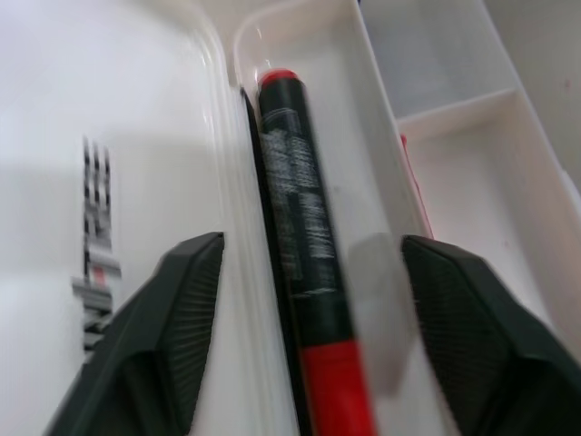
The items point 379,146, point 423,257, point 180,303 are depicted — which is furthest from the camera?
point 379,146

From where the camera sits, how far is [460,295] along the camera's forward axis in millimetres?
74

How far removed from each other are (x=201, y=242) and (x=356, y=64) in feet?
0.275

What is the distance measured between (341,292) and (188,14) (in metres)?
0.121

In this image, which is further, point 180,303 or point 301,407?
point 301,407

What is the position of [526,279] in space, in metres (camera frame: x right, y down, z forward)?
(0.067, 0.017, 0.100)

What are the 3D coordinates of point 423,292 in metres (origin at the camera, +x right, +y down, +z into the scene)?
(0.035, 0.019, 0.094)

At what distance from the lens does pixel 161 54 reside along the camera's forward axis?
0.124 meters

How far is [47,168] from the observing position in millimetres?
84

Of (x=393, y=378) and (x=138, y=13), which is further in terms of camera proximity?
(x=138, y=13)

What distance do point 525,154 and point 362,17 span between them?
7.7 centimetres

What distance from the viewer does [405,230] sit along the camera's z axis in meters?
0.107

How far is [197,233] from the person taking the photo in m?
0.107

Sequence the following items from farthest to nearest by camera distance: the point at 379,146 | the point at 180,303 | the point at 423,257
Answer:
the point at 379,146, the point at 423,257, the point at 180,303

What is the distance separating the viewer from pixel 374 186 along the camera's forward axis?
0.379ft

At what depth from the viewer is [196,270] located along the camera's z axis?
0.255ft

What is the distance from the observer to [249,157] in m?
0.121

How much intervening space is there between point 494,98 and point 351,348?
8.6 cm

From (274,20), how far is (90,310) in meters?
0.115

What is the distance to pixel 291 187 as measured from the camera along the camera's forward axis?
0.368 feet

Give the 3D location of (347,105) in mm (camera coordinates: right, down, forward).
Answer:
(20, -39, 125)

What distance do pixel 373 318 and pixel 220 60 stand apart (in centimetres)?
10.6
